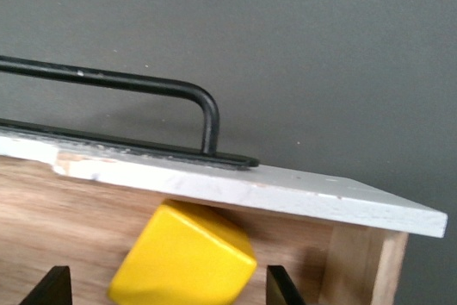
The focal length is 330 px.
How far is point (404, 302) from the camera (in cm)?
30.8
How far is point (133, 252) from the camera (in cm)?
15.0
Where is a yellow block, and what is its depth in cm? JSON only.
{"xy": [183, 283], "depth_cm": 15.0}
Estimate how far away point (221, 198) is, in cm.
11.3
